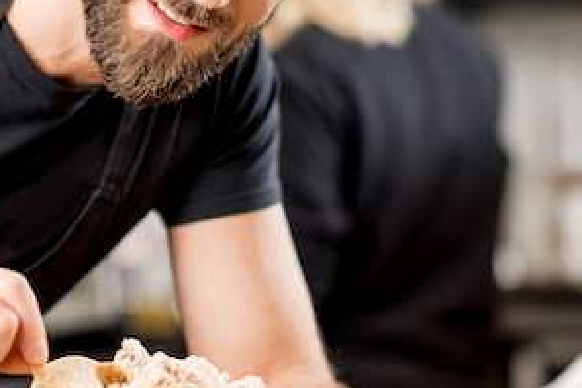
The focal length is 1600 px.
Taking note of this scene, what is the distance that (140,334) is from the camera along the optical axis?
3.47 metres

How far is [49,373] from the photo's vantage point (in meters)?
1.07

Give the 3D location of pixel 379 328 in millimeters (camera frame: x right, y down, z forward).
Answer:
(140, 214, 2576)

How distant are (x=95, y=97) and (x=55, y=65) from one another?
5 cm

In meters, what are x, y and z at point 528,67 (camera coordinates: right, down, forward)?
(0.58, -0.31, 3.99)

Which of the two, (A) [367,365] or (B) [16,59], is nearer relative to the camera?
(B) [16,59]

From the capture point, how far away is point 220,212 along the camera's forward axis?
1644 mm

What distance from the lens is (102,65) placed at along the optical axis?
55.7 inches

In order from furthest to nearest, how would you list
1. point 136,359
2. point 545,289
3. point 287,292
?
point 545,289
point 287,292
point 136,359

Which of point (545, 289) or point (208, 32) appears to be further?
point (545, 289)

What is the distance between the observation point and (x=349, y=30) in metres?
2.48

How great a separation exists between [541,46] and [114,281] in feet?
4.02

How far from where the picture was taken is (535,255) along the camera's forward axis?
3.79 metres

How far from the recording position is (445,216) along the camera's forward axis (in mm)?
2592

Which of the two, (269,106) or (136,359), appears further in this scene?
(269,106)

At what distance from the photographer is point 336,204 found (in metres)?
2.47

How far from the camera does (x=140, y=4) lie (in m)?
1.38

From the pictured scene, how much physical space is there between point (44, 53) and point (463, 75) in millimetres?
1249

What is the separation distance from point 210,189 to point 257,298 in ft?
0.40

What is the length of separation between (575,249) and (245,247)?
2.12m

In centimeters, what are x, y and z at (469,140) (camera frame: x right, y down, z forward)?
(29, -9, 260)

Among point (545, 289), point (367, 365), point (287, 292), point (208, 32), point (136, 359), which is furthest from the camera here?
point (545, 289)

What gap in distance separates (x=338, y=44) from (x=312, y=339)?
0.92 metres
